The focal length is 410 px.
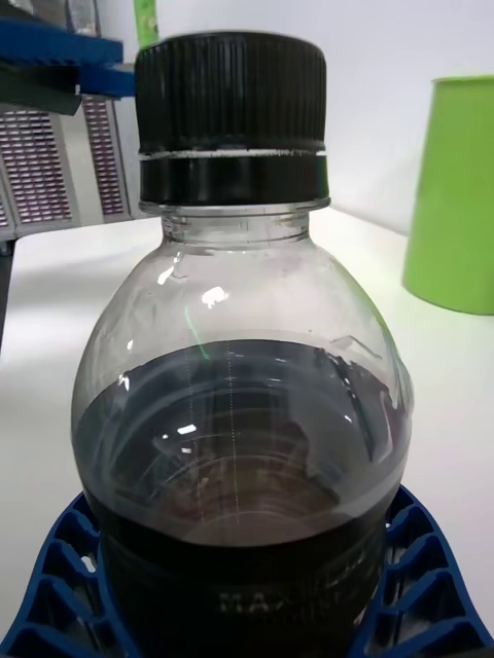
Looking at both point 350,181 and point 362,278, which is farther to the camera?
point 350,181

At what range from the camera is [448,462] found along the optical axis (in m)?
0.261

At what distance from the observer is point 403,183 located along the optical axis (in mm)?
665

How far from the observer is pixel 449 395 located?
31.8 cm

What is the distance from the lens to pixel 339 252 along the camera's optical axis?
0.613 metres

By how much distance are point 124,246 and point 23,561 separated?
1.718ft

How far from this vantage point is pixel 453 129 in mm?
377

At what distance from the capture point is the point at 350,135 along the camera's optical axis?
754 millimetres

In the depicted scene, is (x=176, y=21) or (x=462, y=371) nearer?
(x=462, y=371)

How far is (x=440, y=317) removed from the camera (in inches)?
16.95

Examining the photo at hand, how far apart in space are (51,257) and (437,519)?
1.980 feet

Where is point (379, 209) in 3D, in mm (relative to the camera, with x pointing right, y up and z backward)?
(247, 223, -731)

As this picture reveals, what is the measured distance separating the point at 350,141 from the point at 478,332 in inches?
19.99

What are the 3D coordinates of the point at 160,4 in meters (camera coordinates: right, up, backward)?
(-0.315, 1.252, -1.524)

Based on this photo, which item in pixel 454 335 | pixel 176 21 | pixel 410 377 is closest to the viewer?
pixel 410 377

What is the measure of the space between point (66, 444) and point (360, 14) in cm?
78.9

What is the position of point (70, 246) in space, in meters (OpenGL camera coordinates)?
(-0.283, 0.141, -0.661)

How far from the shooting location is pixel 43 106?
33.5 cm

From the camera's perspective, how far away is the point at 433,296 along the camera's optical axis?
1.484 feet

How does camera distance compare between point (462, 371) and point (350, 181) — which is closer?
point (462, 371)

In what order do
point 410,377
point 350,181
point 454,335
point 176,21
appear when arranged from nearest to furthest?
point 410,377
point 454,335
point 350,181
point 176,21

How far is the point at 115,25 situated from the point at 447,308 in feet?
7.392

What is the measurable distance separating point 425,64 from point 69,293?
1.944 feet
